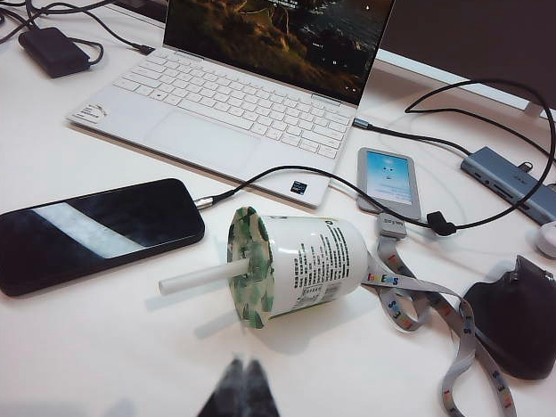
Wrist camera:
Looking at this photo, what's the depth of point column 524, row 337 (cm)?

approximately 31.7 centimetres

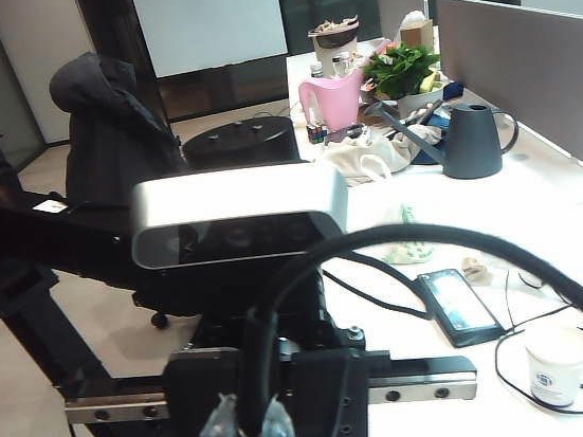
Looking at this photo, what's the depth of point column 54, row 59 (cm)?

approximately 472.6 centimetres

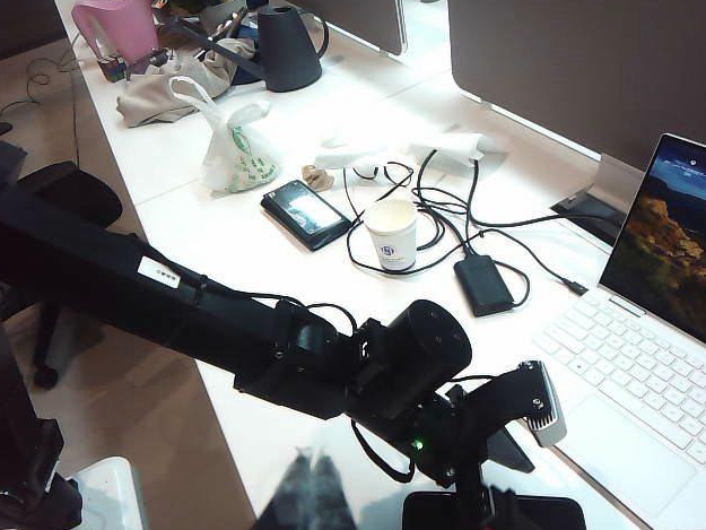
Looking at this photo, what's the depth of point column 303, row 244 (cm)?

approximately 83.3 centimetres

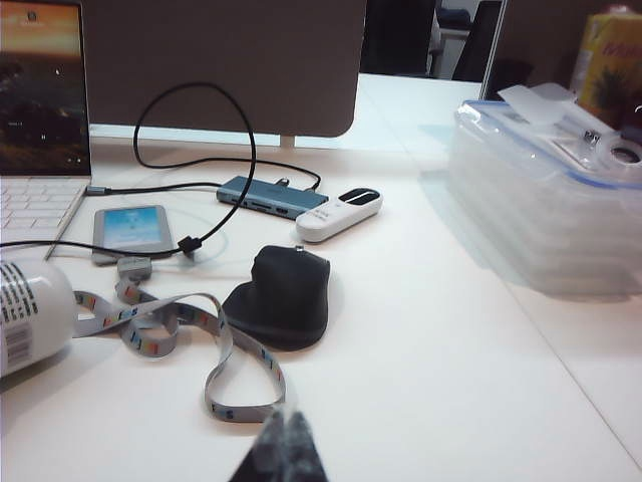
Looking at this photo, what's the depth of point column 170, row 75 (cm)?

approximately 65.5 centimetres

